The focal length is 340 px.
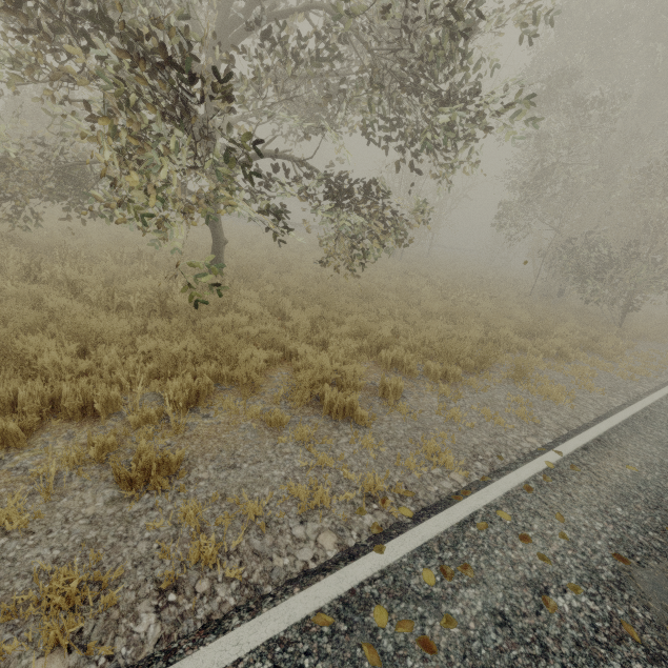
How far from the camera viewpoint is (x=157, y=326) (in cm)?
613

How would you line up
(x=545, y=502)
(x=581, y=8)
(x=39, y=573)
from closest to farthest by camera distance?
(x=39, y=573) → (x=545, y=502) → (x=581, y=8)

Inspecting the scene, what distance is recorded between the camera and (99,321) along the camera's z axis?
18.5ft

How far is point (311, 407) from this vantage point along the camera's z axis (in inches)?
204

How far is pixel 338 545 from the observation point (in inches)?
122

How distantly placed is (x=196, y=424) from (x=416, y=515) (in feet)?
9.37

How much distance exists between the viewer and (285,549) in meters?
3.00

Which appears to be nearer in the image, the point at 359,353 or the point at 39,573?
the point at 39,573

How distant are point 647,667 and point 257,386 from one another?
488 cm

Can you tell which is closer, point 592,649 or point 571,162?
point 592,649

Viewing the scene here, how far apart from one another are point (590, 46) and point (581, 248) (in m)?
9.25

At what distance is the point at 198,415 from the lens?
14.8ft

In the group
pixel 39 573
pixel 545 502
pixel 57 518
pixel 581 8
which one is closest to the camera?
pixel 39 573

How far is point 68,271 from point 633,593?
10.5 meters

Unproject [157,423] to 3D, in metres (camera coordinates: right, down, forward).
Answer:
(-2.20, 1.11, 4.19)

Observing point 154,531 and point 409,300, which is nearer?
point 154,531

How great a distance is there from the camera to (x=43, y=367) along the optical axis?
4480 mm

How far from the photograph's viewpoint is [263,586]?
8.75 ft

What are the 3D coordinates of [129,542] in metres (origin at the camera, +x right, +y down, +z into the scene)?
(-1.71, 1.75, 2.83)

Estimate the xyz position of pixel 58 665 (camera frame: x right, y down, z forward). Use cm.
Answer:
(-168, 202, 205)

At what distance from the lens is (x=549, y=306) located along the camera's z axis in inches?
665

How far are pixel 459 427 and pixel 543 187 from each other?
16.3 m

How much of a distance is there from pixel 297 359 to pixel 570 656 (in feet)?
17.7
